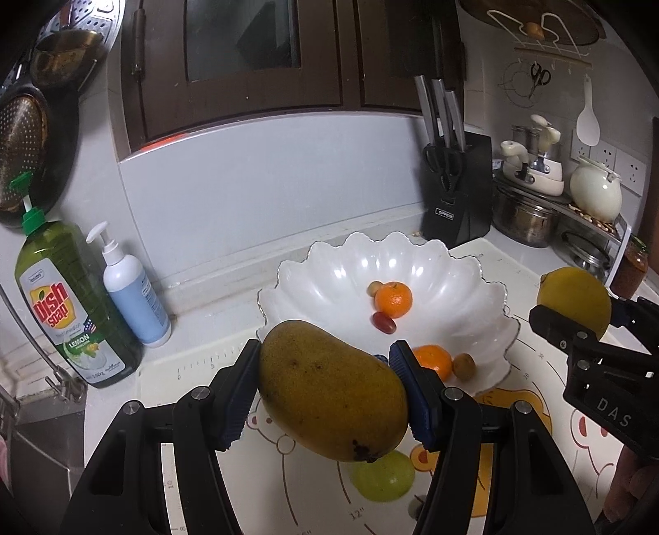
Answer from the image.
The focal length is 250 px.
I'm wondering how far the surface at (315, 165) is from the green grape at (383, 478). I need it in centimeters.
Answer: Roughly 39.3cm.
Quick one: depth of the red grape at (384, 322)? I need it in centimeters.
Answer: Roughly 29.2cm.
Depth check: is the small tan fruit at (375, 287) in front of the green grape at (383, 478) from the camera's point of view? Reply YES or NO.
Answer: NO.
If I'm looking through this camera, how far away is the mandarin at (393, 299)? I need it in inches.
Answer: Roughly 11.7in.
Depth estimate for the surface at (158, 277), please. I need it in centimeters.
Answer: Roughly 32.2cm.
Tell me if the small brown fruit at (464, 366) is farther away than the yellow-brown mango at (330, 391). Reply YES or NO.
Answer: YES.
